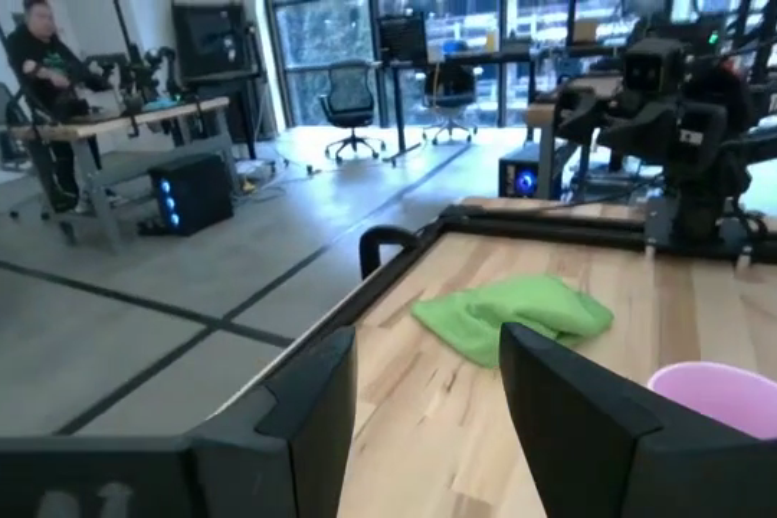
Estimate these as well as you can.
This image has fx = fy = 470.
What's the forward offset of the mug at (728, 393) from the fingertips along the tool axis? 6.3 inches
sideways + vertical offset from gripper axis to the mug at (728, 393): Right: 8.5 inches / down: 5.1 inches
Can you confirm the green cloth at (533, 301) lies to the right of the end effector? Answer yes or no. Yes
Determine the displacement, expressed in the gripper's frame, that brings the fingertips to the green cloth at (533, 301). Right: 5.6 inches / down: 5.7 inches / forward: 13.4 inches
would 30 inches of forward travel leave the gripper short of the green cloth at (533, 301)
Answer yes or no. No
